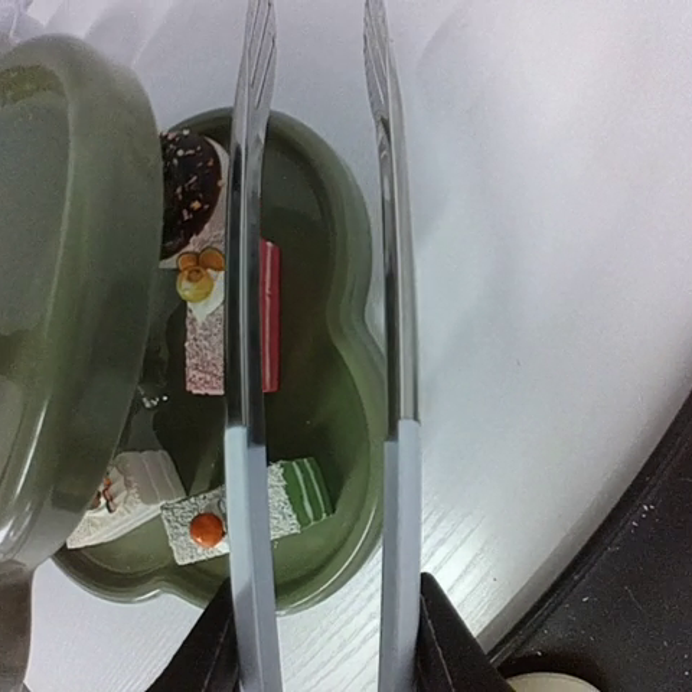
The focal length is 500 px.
If you swept your eyes down from the top edge of the picture, which of the chocolate doughnut @ 189,170 or the green striped cake @ 303,490 would you come to first?
the chocolate doughnut
Sorting the chocolate doughnut @ 189,170 and the green striped cake @ 303,490 by pixel row counted from the top, largest first, which ends up first in the list: the green striped cake @ 303,490 or the chocolate doughnut @ 189,170?
the green striped cake
Does a rightward nudge carry the chocolate doughnut @ 189,170 toward the centre or away from the centre of the image?
toward the centre
Passing an item from the spot of the chocolate doughnut @ 189,170 to the spot of the green striped cake @ 303,490, which image direction does it move: left or right?
right
